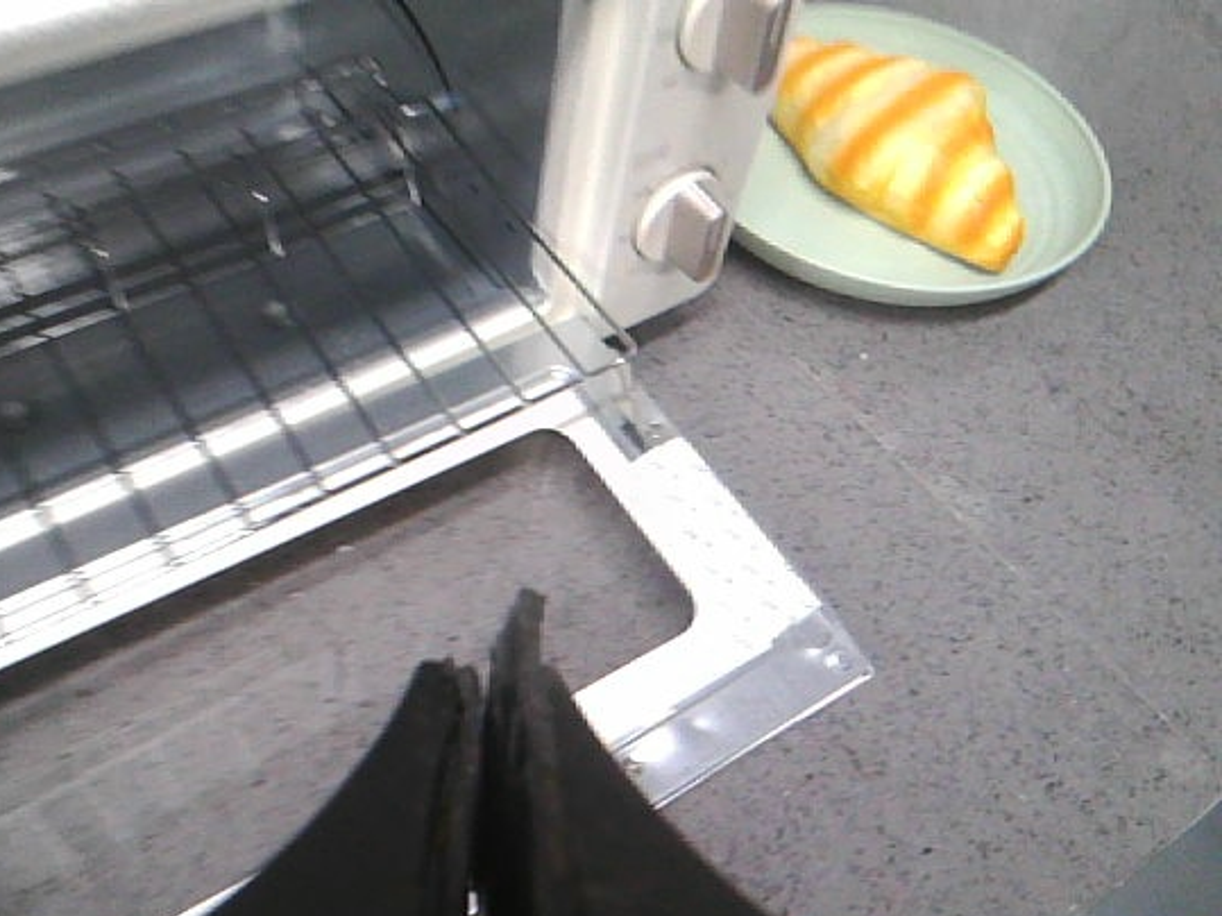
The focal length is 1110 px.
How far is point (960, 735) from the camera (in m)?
0.364
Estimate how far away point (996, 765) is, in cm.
35.9
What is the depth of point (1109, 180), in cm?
49.6
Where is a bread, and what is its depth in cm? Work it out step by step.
Position in the image: (892, 134)
Endpoints: (872, 215), (940, 69)
Apparent size = sqrt((940 - 872)**2 + (215 - 69)**2) = 161 px
Physical size ~ 6.7 cm
Distance = focal length * physical size / apparent size = 1110 * 6.7 / 161 = 46.2 cm
